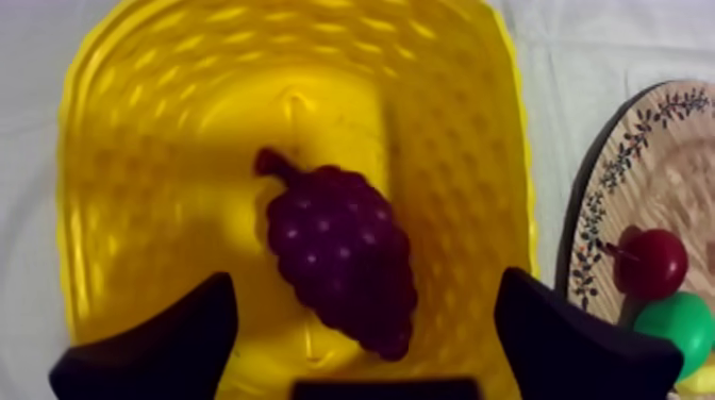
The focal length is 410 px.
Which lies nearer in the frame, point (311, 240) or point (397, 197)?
point (311, 240)

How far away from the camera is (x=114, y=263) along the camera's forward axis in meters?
0.173

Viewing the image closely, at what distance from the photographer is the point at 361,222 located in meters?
0.202

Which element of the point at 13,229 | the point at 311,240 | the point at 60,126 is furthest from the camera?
the point at 13,229

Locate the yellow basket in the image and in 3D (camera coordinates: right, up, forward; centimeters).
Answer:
(138,128), at (-11.6, 4.0, 19.5)

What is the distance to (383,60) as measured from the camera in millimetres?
228

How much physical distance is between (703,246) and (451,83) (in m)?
0.281

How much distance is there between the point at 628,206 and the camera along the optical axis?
0.254 metres

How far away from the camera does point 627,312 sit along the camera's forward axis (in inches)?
9.93

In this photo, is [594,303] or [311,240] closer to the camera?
[311,240]

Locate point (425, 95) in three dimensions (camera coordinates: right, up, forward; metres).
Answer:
(0.037, 0.059, 0.219)

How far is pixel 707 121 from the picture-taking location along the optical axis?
25.9cm

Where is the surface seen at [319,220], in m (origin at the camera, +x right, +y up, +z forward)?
(-0.018, -0.008, 0.199)

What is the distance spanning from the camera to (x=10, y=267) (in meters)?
0.243

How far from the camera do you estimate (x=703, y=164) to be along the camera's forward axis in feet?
0.864

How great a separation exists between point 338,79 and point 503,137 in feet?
0.425

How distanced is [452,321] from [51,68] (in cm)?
34.5

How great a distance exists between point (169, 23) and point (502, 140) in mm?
160
